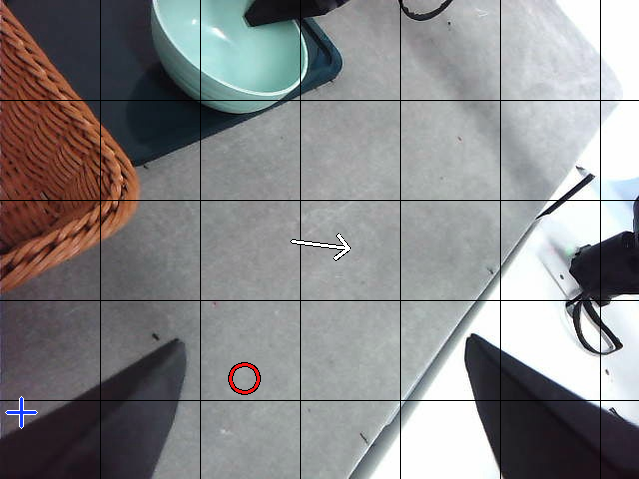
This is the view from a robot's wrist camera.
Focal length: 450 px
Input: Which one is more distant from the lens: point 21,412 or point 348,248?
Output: point 348,248
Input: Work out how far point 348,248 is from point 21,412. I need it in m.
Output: approximately 0.244 m
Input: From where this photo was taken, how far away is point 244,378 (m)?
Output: approximately 0.299 m
